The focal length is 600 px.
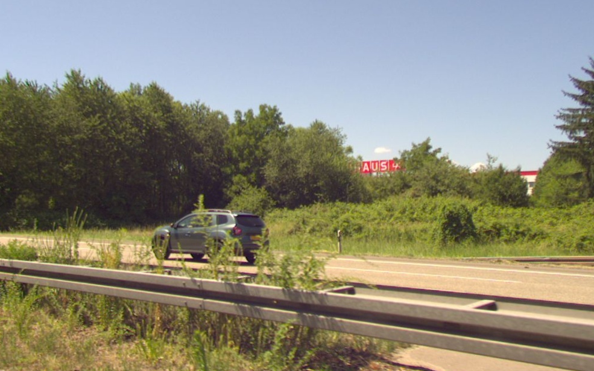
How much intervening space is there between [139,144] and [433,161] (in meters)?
34.2

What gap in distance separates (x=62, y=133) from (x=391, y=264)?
56.5m

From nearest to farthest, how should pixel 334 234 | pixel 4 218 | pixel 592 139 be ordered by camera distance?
pixel 334 234 → pixel 592 139 → pixel 4 218

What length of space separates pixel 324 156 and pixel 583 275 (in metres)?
49.1

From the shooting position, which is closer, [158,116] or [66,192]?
[66,192]

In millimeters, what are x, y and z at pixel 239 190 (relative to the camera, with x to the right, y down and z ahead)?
(-7548, 650, 77755)

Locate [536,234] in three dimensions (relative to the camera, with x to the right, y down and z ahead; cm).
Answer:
(1406, 283, 3627)

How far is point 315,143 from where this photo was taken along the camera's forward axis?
68152mm

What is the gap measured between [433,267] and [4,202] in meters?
55.1

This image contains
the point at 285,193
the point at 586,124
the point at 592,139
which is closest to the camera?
the point at 592,139

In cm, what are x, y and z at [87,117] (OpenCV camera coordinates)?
(-2511, -790, 7066)

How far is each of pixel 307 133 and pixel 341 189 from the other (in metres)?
7.24

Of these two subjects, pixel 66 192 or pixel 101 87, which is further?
pixel 101 87

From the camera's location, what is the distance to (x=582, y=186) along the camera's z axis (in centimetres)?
5521

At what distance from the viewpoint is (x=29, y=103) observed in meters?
65.3

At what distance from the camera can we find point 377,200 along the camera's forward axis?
67.0m

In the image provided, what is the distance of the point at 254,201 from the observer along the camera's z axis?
70.9m

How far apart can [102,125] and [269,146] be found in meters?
20.2

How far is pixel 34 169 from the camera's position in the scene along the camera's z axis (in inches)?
2581

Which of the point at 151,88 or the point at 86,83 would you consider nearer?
the point at 86,83

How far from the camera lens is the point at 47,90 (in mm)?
69523

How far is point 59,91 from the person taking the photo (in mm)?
70106

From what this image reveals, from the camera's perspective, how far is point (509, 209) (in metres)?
63.4
